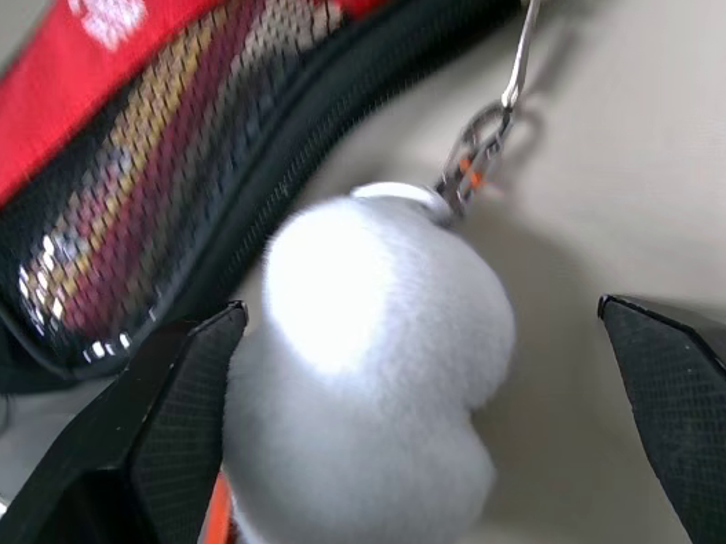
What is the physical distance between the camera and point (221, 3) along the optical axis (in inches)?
4.83

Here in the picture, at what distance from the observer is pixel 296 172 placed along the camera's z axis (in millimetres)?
118

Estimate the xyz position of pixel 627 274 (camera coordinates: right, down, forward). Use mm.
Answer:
(50, 1, 102)

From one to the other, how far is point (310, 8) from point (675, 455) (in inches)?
4.19

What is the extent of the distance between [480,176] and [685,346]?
0.05 metres

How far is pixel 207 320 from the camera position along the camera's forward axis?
0.280ft

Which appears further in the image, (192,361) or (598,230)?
(598,230)

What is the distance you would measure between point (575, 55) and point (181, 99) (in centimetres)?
8.6

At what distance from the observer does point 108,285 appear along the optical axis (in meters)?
0.12

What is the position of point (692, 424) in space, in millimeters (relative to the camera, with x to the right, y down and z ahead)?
(45, 21, 74)

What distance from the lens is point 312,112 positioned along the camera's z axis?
0.374 feet

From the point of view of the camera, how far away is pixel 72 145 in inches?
5.31

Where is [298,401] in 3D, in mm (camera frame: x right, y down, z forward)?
(-9, 19, 80)

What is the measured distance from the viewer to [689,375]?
0.242ft

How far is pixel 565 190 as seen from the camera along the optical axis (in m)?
0.11

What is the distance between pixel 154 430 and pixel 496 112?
89 mm

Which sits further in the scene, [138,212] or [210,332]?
[138,212]

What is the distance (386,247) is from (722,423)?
0.05m

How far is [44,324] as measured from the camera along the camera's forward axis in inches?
5.12

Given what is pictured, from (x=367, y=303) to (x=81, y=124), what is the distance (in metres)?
0.10
